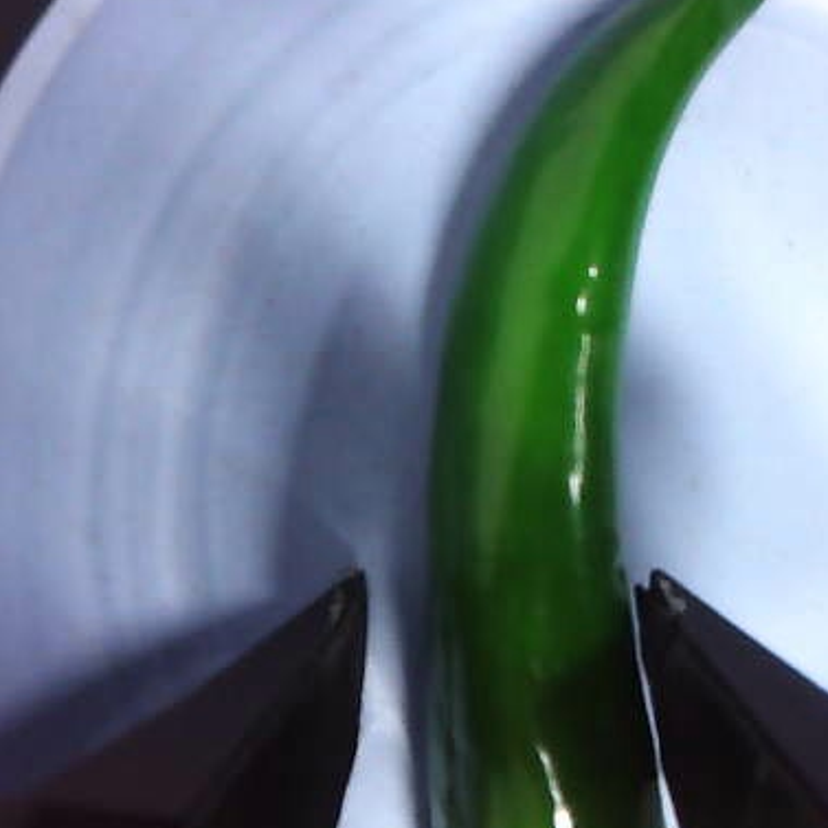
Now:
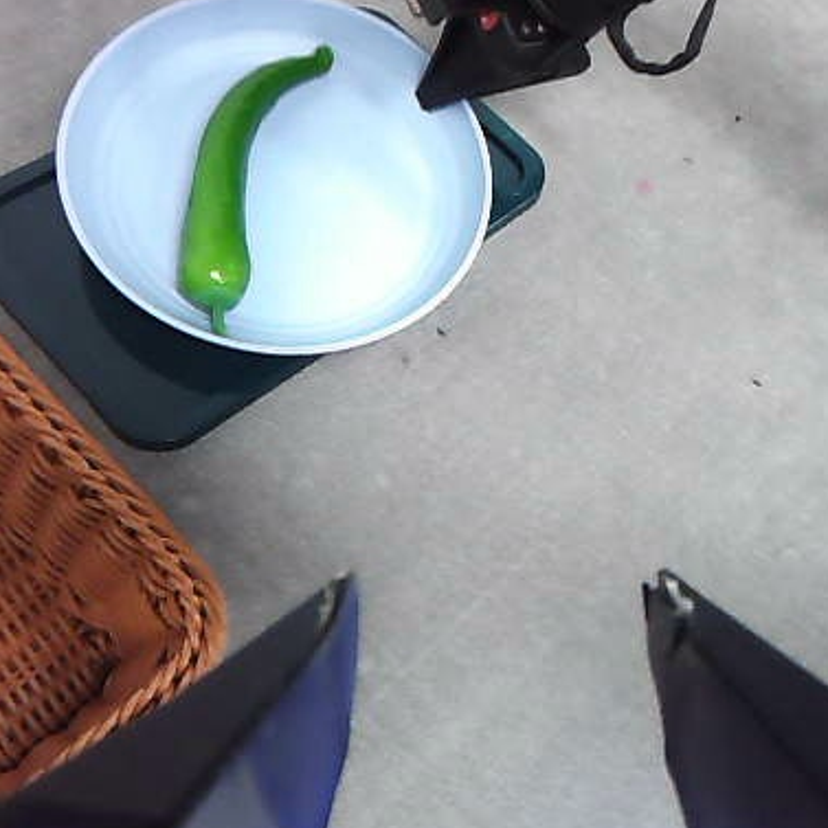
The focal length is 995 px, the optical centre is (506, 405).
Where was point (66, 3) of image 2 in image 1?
out of view
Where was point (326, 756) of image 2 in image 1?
on the gripper
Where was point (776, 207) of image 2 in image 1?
out of view
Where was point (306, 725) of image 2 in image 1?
on the gripper
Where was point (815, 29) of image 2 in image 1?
out of view
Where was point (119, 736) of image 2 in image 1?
on the gripper
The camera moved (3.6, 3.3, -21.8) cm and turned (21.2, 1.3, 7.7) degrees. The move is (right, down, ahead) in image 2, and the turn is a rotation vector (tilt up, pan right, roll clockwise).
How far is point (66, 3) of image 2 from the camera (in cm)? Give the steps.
Same point in image 1: out of view, so can't triangulate
Depth ≈ 54.3 cm
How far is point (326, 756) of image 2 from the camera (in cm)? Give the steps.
Same point in image 1: it moves with the camera, so can't triangulate
Depth ≈ 11.2 cm
